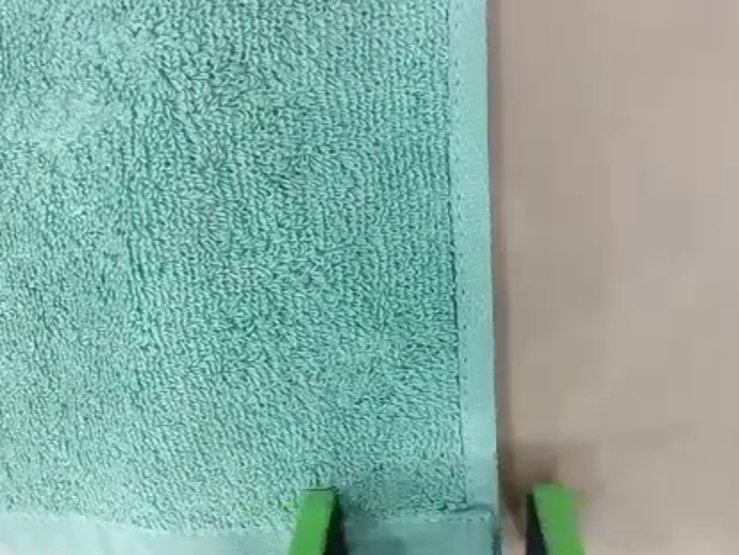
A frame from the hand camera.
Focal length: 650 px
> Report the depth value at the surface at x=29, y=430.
15.8cm
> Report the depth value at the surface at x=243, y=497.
15.4cm
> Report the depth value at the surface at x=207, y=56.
12.8cm
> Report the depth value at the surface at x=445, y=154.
12.9cm
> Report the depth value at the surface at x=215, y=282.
14.1cm
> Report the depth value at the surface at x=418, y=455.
14.6cm
